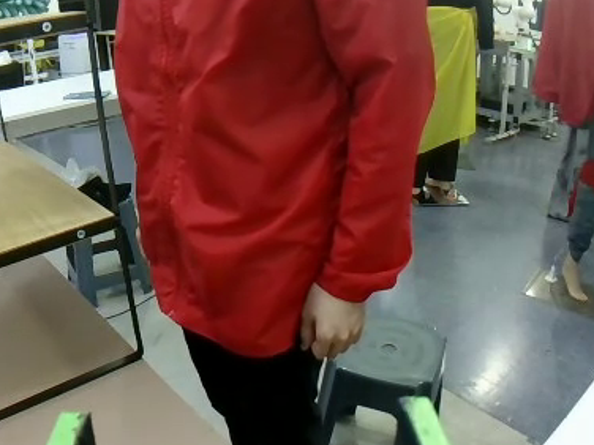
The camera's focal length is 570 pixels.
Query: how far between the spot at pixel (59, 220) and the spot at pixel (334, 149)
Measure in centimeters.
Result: 31.7 centimeters
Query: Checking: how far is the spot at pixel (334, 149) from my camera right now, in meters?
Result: 0.649 meters
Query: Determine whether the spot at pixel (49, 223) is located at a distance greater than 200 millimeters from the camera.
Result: Yes
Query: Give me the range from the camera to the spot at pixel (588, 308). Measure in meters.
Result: 2.120 meters
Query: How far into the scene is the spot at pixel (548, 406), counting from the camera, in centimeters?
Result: 162.2 centimeters
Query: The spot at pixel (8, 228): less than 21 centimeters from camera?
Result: No
